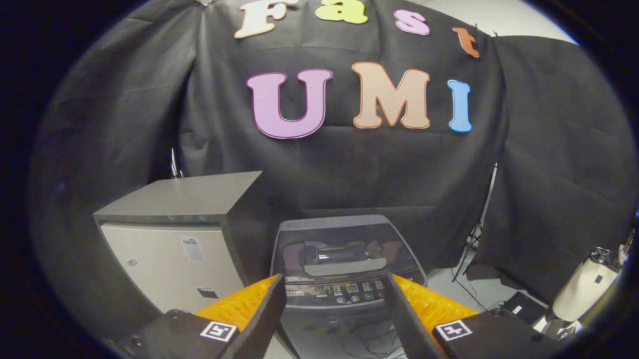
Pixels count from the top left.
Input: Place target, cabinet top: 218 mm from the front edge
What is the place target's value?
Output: The place target is 218 mm from the front edge.
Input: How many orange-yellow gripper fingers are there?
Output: There are two orange-yellow gripper fingers.
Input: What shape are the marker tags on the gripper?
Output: The marker tags on the gripper are square.
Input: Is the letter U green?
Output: No, it's purple.
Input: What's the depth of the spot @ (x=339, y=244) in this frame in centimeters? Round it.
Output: About 54 centimeters
